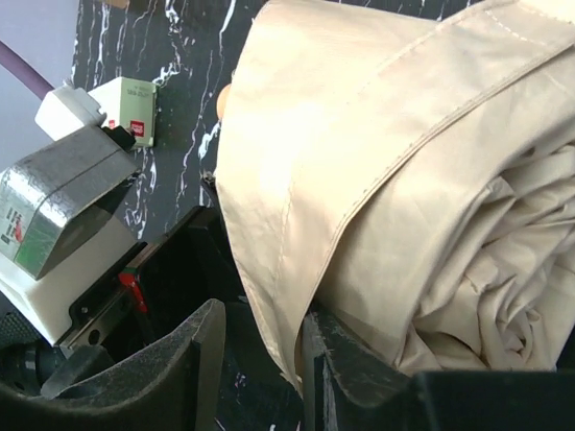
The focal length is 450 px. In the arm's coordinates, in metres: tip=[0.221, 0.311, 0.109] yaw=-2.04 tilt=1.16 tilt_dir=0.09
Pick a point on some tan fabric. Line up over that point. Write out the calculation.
Tan fabric: pixel (413, 130)
Going straight down, the gripper lands at: (269, 307)
Gap right in the picture ~ 0.056 m
Gap up in the picture ~ 0.047 m
Picture right, in the arm's axes = (cos(yaw), sin(yaw)) = (cos(-2.04), sin(-2.04)) = (-0.452, -0.892)
Picture up, in the arm's axes = (-sin(yaw), cos(yaw)) = (0.892, -0.452)
Move = gap right * picture right + gap up * picture up = 0.056 * (-0.452, -0.892) + 0.047 * (0.892, -0.452) = (0.017, -0.071) m
Target = tip + move = (0.221, 0.311) + (0.017, -0.071) = (0.238, 0.240) m
Length of the move = sqrt(0.017**2 + (-0.071)**2) = 0.073 m
Already lined up (within 0.02 m)? 0.073 >= 0.02, so no
